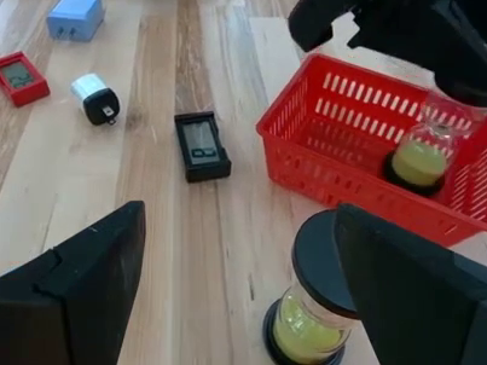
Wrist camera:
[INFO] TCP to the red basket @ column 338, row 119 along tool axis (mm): 237
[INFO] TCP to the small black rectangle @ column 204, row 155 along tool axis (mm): 192
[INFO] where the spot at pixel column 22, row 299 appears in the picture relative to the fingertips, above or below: below
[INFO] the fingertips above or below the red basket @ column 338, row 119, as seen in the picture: below
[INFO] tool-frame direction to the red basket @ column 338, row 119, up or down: down
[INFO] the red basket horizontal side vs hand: right
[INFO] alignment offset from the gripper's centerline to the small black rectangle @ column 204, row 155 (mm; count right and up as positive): -10, -56
